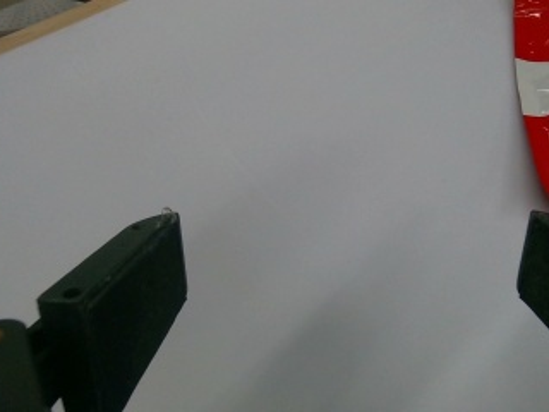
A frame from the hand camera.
What's the depth of the spot at (508, 237) in this frame?
=> Roughly 155 mm
Where along the depth axis is the spot at (88, 220), counting from the camera?
=> Roughly 205 mm
Tell me which of the spot at (302, 280) and the spot at (465, 124) is more distant from the lens.
=> The spot at (465, 124)
How much farther than the spot at (361, 306) is the spot at (530, 153) from the camera?
=> Roughly 28 mm
How long would a straight line from the spot at (88, 220) to the spot at (160, 206) be?
=> Roughly 39 mm
